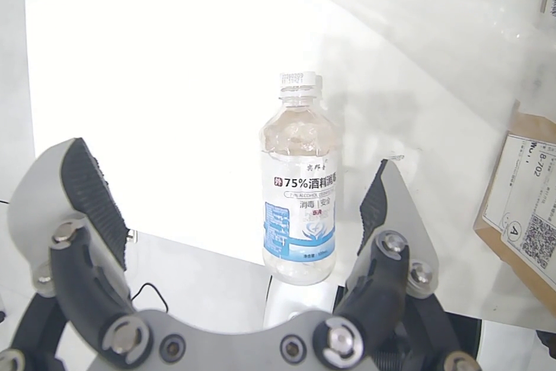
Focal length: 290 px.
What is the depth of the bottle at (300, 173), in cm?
23.9
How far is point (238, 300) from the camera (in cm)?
109.3
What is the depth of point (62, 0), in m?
0.31
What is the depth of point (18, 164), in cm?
124.0
